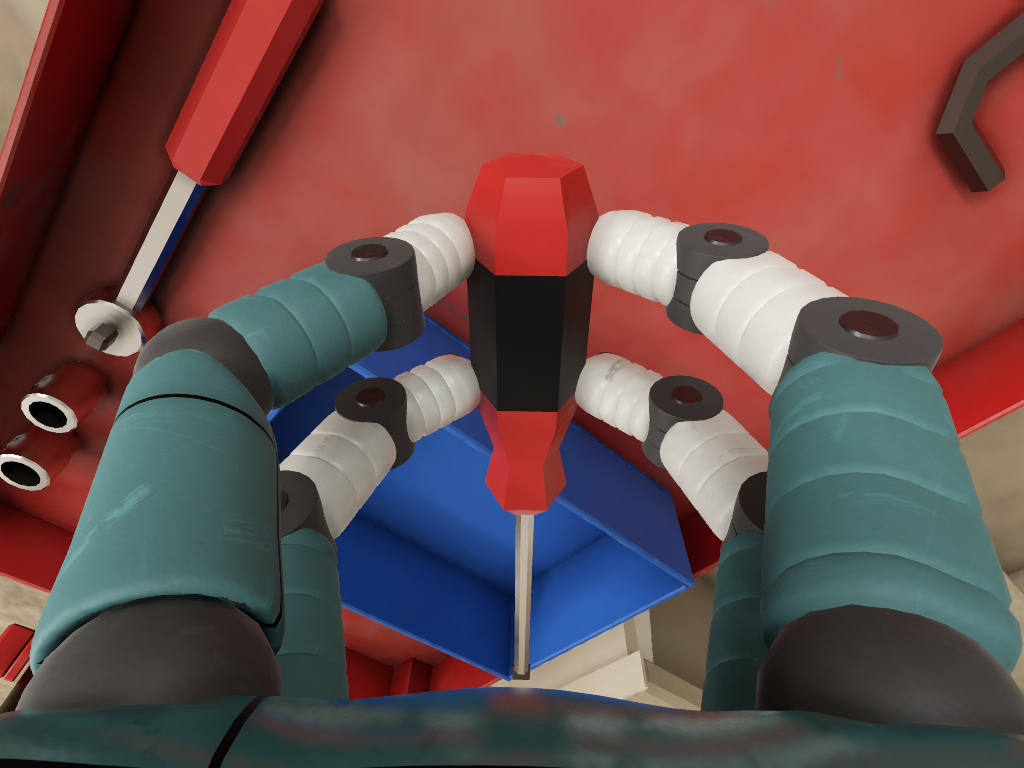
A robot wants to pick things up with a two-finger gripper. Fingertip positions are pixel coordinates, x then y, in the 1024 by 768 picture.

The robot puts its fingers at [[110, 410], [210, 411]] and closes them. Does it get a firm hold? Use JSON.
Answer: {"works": false, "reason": "finger_hits_object"}

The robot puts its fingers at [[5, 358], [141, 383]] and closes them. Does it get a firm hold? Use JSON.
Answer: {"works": true}

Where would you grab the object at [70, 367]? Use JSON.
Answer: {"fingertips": [[34, 356], [119, 412]]}

